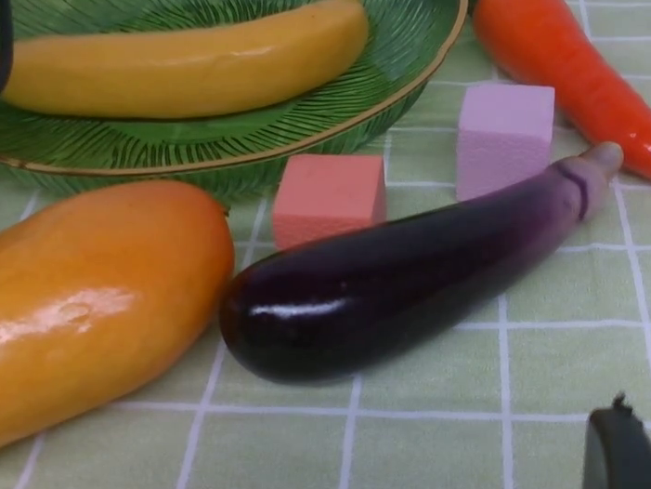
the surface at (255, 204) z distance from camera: 34.3 cm
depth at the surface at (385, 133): 37.1 cm
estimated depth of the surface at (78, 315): 23.8 cm
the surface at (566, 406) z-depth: 25.3 cm
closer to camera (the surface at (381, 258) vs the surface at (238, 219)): the surface at (381, 258)
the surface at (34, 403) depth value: 23.8 cm
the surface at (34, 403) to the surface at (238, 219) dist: 12.2 cm
